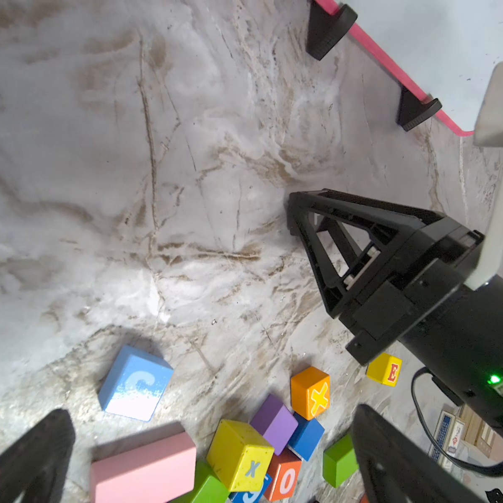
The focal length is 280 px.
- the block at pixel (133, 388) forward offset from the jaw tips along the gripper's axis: 4.4 cm
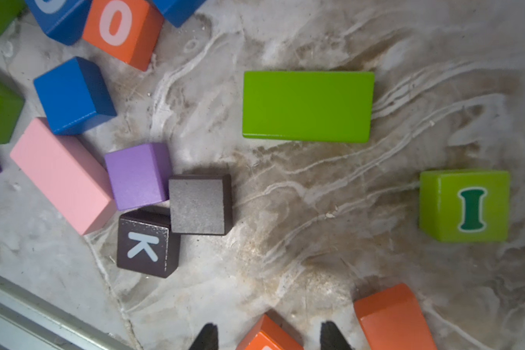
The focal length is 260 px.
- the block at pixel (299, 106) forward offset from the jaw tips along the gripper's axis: 6.0 cm
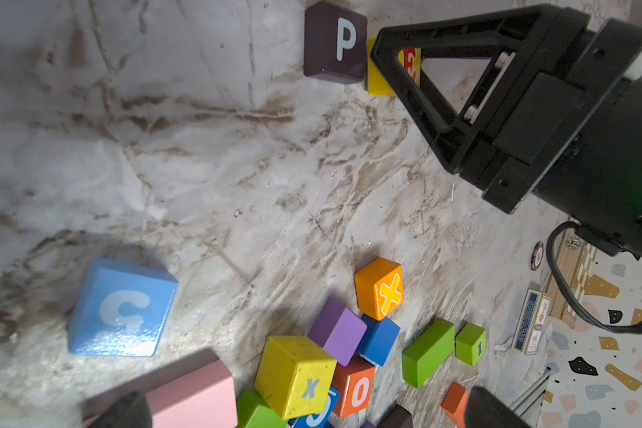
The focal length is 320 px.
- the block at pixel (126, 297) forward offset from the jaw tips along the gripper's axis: 3.2 cm
